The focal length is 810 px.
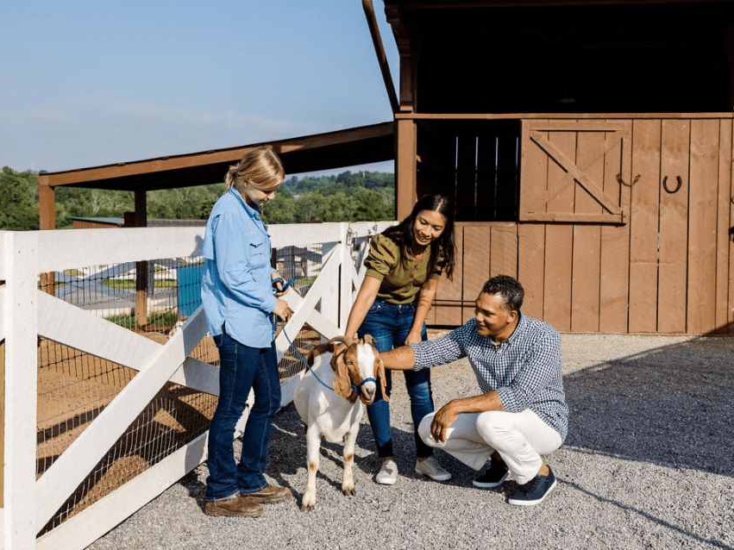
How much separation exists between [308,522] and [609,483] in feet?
5.47

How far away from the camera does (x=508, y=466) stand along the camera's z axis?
403 centimetres

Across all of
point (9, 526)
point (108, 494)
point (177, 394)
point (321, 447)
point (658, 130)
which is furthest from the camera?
point (658, 130)

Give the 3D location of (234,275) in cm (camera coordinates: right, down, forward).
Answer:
(-57, 0, 348)

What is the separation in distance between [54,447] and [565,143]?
22.3ft

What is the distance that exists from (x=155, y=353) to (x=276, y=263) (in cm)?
278

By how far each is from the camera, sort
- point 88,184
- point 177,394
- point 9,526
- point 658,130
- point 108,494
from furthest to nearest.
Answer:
point 88,184, point 658,130, point 177,394, point 108,494, point 9,526

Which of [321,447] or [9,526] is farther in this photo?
[321,447]

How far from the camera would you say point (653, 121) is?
9460mm

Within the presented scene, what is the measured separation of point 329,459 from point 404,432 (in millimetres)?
788

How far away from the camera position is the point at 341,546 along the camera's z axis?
3525mm

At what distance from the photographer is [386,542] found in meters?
3.57

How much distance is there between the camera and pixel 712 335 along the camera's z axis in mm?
9490

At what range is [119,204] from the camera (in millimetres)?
73687

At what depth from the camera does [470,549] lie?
3475 mm

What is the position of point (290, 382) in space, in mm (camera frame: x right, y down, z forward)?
(-576, 807, 6082)

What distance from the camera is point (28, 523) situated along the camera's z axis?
9.45 feet

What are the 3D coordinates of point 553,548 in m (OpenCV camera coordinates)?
(0.81, 1.19, 3.48)

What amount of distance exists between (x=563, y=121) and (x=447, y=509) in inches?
262

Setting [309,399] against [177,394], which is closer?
[309,399]

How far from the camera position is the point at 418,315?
450 cm

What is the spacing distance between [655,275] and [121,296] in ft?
21.1

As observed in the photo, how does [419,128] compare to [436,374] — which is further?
[419,128]
